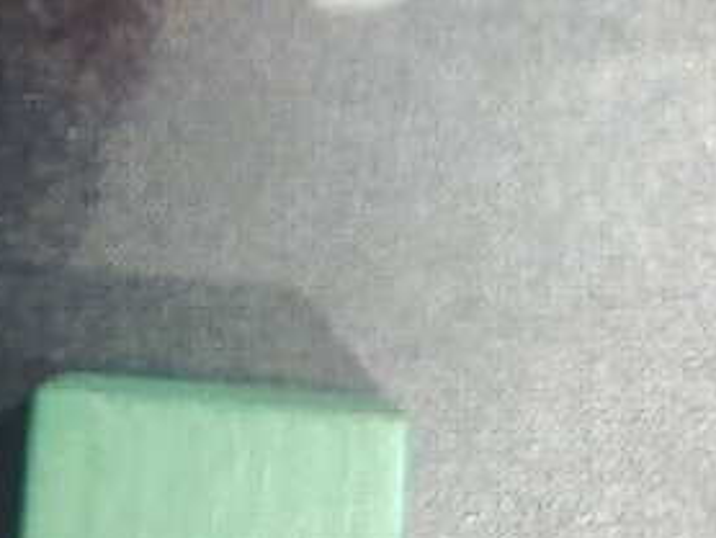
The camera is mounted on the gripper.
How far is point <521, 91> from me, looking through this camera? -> 12 cm.
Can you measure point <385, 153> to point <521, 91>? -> 1 cm.
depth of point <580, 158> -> 12 cm.
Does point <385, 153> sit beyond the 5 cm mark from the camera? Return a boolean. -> True
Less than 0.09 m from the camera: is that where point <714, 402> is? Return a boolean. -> False
